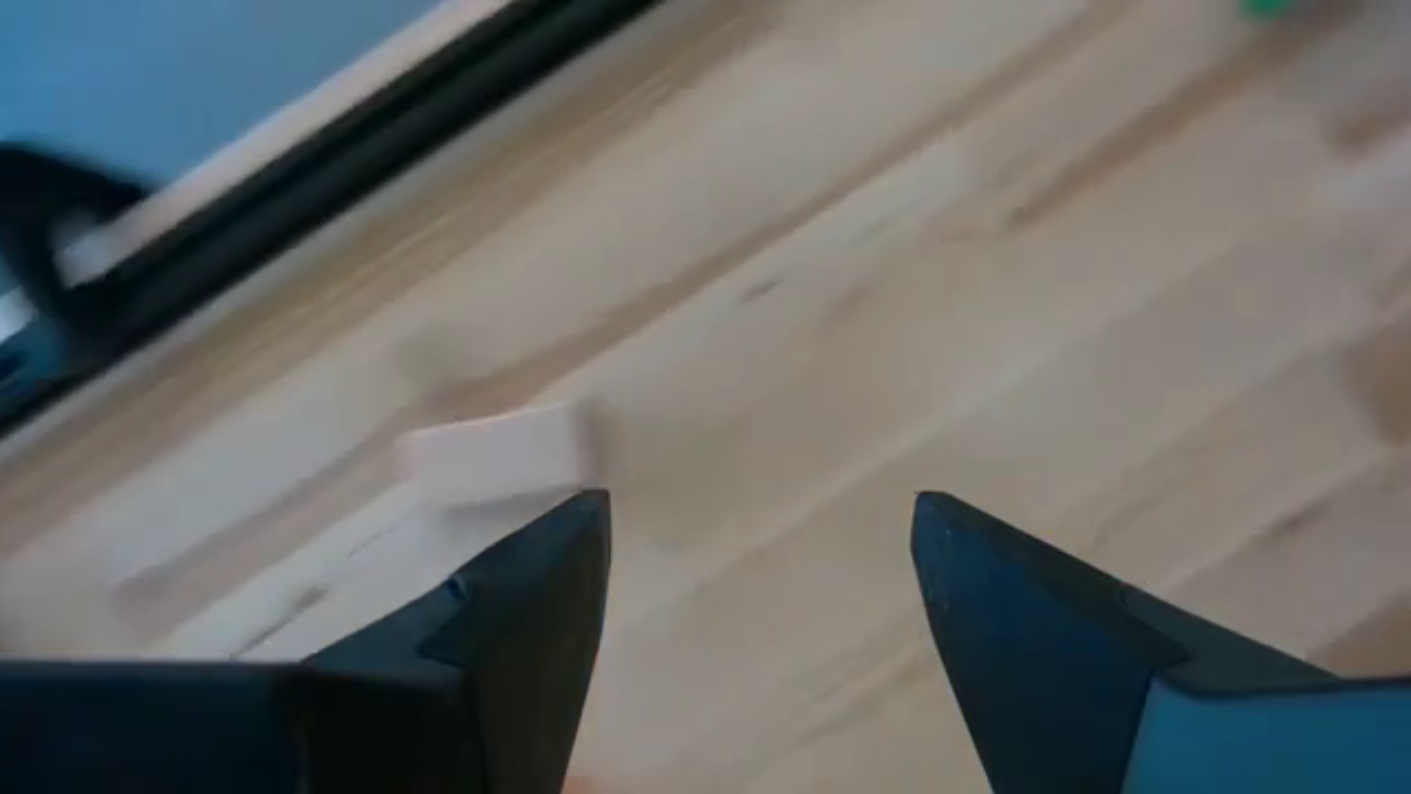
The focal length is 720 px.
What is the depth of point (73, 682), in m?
0.04
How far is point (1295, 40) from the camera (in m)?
0.25
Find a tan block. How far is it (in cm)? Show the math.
Position in the image: (497, 455)
Edges: (399, 473), (589, 442)
Apparent size = sqrt((589 - 399)^2 + (473 - 442)^2) = 193 px
True size: about 6.6 cm
Depth = focal length * true size / apparent size = 720 * 6.6 / 193 = 24.6 cm
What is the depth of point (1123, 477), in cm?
25.3
